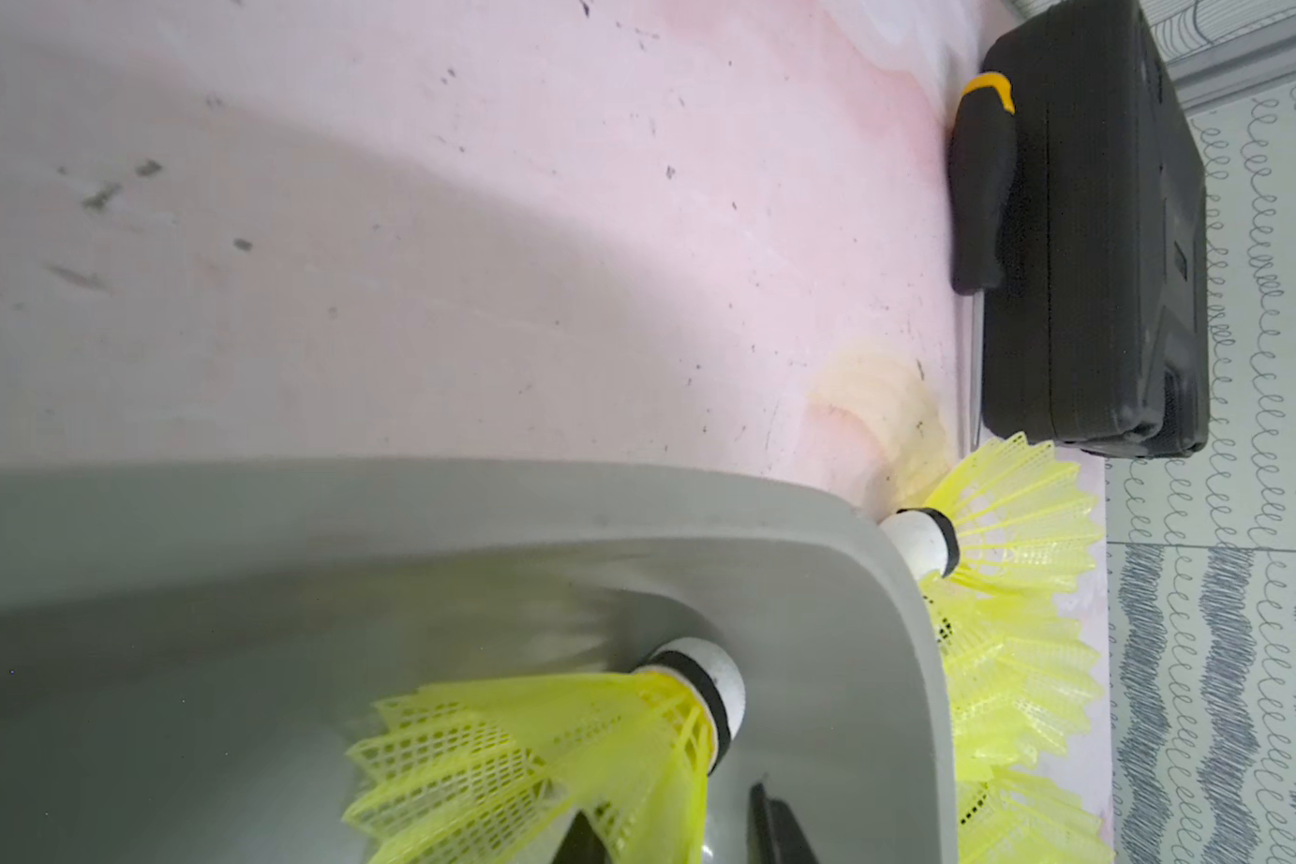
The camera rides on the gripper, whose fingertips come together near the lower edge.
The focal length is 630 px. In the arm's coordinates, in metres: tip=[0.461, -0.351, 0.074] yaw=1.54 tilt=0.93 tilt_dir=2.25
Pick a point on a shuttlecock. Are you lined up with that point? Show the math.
Shuttlecock: pixel (999, 529)
Going straight down, the gripper lands at: (683, 843)
Error right in the picture ≈ 0.176 m
Error up in the picture ≈ 0.045 m
Picture right, in the arm's axes = (cos(yaw), sin(yaw)) = (cos(1.54), sin(1.54)) = (0.031, 1.000)
Picture up, in the arm's axes = (-sin(yaw), cos(yaw)) = (-1.000, 0.031)
Move = error right * picture right + error up * picture up = 0.176 * (0.031, 1.000) + 0.045 * (-1.000, 0.031) = (-0.040, 0.177) m
Target = tip + move = (0.461, -0.351) + (-0.040, 0.177) = (0.421, -0.174) m
Distance to move = sqrt((-0.040)^2 + 0.177^2) = 0.181 m
Lined up (within 0.02 m)? 0.181 >= 0.02, so no
